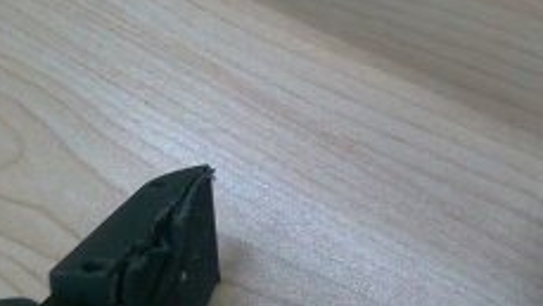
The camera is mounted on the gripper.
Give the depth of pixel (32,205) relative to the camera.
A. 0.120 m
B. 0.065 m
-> A.
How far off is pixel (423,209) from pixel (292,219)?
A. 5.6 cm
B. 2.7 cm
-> B.
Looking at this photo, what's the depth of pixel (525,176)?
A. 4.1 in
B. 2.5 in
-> A.
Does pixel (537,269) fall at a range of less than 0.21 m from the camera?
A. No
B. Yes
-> B.
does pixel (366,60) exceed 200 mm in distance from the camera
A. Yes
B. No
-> B.
